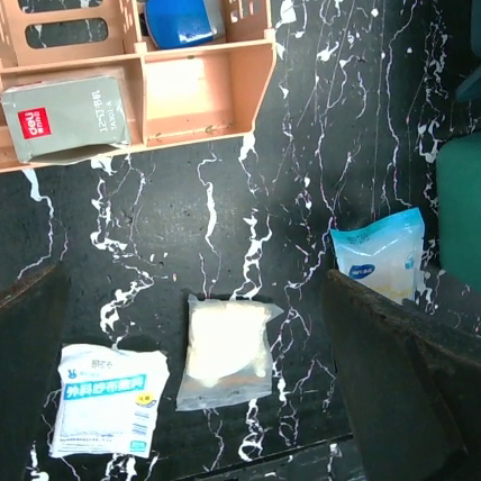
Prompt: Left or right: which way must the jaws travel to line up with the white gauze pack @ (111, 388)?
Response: Left.

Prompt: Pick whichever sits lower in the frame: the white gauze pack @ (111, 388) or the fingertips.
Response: In the frame, the white gauze pack @ (111, 388) appears lower than the fingertips.

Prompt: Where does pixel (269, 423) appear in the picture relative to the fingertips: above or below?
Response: Pixel (269, 423) appears below the fingertips in the picture.

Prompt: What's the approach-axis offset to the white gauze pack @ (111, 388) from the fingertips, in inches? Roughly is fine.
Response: It's 2 inches.

